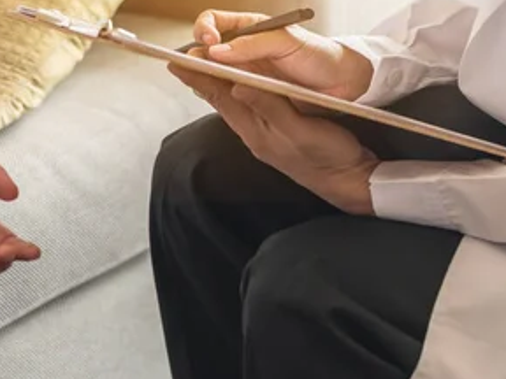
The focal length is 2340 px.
Between the spot at pixel x=65, y=186 and the clipboard clip seen at x=71, y=23, the one closer to the camera is the clipboard clip seen at x=71, y=23.
The depth of the pencil seen at x=260, y=27 is 1.53 m.
The clipboard seen at x=248, y=76 is at a depth of 1.40 m.
The spot at pixel x=148, y=95 sits 1.98 m from the camera.
The distance from the camera to the spot at pixel x=113, y=167 is 1.89 m.
Looking through the camera, the spot at pixel x=357, y=13 is about 2.13 m away.
The clipboard clip seen at x=71, y=23 and the pencil seen at x=260, y=27 sit about 0.18 m from each other.
